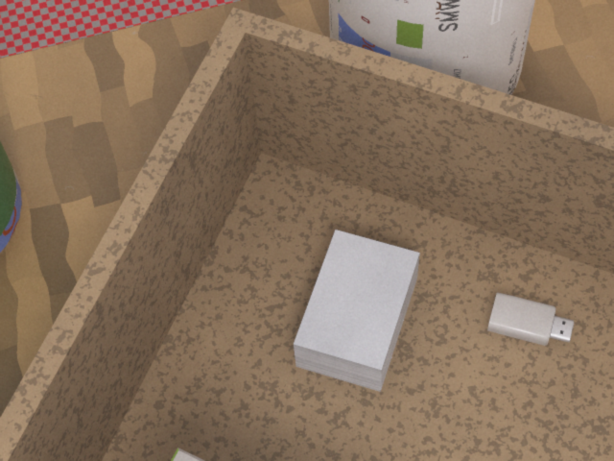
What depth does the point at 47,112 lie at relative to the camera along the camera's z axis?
0.473 metres

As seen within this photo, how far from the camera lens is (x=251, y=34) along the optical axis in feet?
1.287

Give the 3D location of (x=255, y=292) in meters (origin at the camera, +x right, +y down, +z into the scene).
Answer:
(-0.018, 0.022, 0.428)

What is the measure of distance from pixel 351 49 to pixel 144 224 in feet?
0.286

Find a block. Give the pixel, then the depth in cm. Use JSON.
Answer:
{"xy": [357, 310], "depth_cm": 40.2}

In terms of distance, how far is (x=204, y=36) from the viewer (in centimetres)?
48.8

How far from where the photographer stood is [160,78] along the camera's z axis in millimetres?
479

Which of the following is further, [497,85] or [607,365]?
[497,85]

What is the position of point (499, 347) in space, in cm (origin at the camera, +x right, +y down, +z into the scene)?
(6.5, 4.0, 41.4)

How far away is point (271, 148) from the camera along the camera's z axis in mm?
449

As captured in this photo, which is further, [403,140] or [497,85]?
[497,85]

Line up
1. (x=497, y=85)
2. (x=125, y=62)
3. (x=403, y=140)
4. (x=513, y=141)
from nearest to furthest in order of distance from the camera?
1. (x=513, y=141)
2. (x=403, y=140)
3. (x=497, y=85)
4. (x=125, y=62)

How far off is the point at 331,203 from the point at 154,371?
0.089 meters

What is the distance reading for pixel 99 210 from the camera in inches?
17.74

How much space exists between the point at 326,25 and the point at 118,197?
0.362 ft

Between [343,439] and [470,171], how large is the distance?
0.098 m

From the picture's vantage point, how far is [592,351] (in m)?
0.412

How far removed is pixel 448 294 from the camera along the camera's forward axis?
0.424 metres
